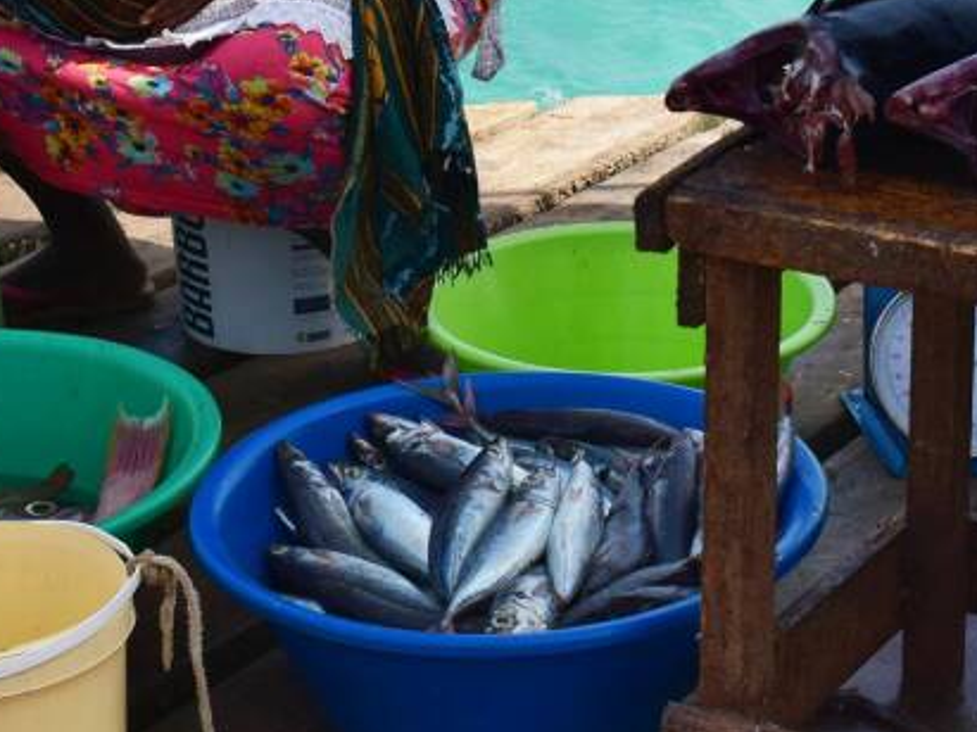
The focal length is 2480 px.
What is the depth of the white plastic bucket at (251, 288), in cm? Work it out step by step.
Endpoints: (176, 286), (334, 288)
Real span ≈ 24.1 cm
Span in pixels = sqrt((334 - 176)^2 + (288 - 286)^2) = 158 px
Distance = focal length * real span / span in pixels = 2480 * 24.1 / 158 = 378.3 cm
